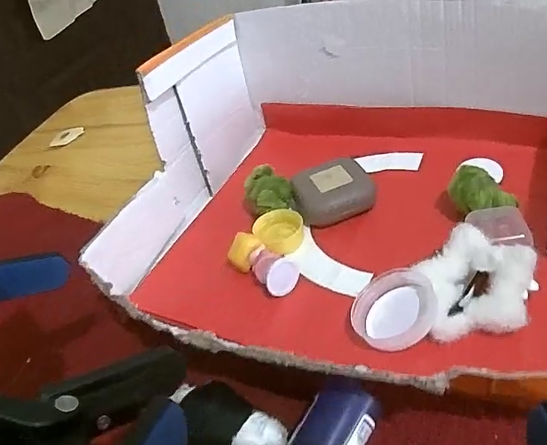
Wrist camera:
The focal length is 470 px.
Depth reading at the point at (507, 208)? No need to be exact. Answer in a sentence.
The point at (507, 208) has a depth from the camera of 9 in.
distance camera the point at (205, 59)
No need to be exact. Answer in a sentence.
The camera is separated from the point at (205, 59) by 13 in.
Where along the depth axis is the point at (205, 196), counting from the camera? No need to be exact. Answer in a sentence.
In camera coordinates, the point at (205, 196) has a depth of 14 in.
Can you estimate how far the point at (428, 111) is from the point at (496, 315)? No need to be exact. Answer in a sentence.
In the real scene, the point at (496, 315) and the point at (428, 111) are separated by 7 in, point to point.
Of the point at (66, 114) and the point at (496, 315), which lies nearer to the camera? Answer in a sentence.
When the point at (66, 114) and the point at (496, 315) are compared by distance to the camera, the closer is the point at (496, 315).
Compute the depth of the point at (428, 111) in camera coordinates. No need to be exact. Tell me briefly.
The scene depth at the point at (428, 111) is 12 in.
